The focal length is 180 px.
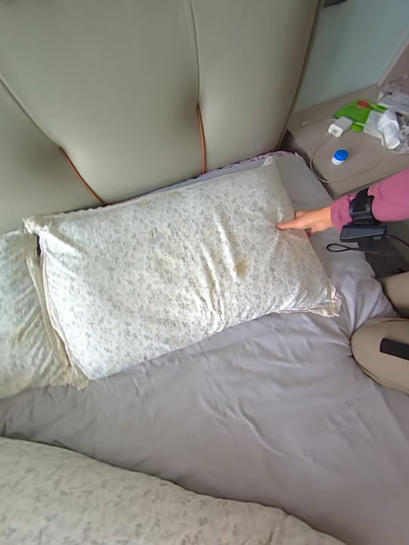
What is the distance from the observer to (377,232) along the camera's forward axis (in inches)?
13.60

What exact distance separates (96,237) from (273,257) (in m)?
0.480

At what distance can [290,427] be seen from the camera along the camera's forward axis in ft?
1.416

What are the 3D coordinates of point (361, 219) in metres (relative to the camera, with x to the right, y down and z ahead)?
(0.321, -0.109, 0.370)

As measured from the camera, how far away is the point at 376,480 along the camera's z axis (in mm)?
374

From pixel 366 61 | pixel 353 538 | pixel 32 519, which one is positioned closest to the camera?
pixel 32 519

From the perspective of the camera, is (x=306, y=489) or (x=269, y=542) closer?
(x=269, y=542)

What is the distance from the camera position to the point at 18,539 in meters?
0.306

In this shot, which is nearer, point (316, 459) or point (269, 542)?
point (269, 542)

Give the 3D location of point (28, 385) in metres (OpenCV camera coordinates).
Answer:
(-0.456, 0.292, 0.469)

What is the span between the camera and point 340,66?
69.3 centimetres

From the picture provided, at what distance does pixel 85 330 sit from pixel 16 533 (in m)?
0.335

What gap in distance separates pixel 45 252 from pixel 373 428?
93.5 cm

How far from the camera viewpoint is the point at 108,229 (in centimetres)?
50.0

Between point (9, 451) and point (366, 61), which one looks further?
point (366, 61)

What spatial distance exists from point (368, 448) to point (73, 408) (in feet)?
2.306

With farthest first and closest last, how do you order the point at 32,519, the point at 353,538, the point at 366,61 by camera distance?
the point at 366,61 > the point at 353,538 > the point at 32,519

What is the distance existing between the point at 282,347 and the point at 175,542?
409 millimetres

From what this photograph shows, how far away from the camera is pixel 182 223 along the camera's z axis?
50.7cm

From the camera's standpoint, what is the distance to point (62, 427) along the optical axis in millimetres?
445

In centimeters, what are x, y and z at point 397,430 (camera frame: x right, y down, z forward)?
(43.7, 35.7, 40.9)

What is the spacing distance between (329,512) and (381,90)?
1.432 meters

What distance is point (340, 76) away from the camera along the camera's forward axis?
722mm
